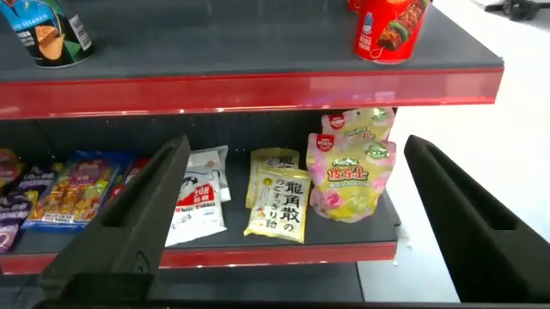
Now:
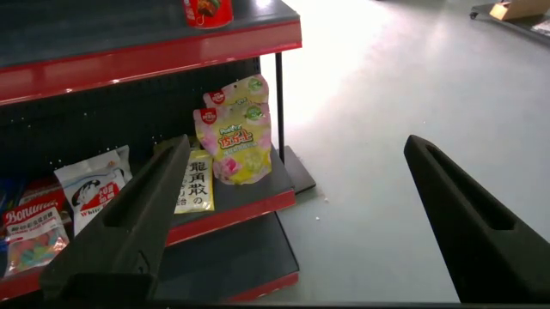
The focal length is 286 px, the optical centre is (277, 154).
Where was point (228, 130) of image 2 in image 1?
[342, 162]
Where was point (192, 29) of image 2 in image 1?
[361, 60]
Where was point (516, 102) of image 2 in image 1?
out of view
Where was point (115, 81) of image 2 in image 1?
[263, 108]
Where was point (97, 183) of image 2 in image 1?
[195, 181]
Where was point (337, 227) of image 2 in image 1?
[417, 281]
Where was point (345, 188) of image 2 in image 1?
[434, 238]
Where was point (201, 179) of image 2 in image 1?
[296, 204]
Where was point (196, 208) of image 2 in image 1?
[285, 235]
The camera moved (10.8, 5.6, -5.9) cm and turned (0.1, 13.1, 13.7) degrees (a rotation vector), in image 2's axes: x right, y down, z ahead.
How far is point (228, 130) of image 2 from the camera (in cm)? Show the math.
Same point in image 1: (342, 162)
Lens distortion: small
Corrected for the turn = (342, 162) rotated by (-0.1, -13.1, -13.7) degrees = (276, 155)
Disparity in x = 276 − 228 = 48 px
Pixels from centre = 276 − 277 = -1 px
Depth = (focal length × move right − pixels from centre × move ahead) / disparity = (286 × 10.8 − (-1) × (-5.9)) / 48 = (3088.8 − 5.9) / 48 = 3082.9 / 48 = 64.2 cm
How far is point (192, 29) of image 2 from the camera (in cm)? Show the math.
Same point in image 1: (361, 60)
Lens distortion: small
Corrected for the turn = (361, 60) rotated by (-0.1, -13.1, -13.7) degrees = (270, 54)
Disparity in x = 270 − 192 = 78 px
Pixels from centre = 270 − 277 = -7 px
Depth = (focal length × move right − pixels from centre × move ahead) / disparity = (286 × 10.8 − (-7) × (-5.9)) / 78 = (3088.8 − 41.3) / 78 = 3047.5 / 78 = 39.1 cm
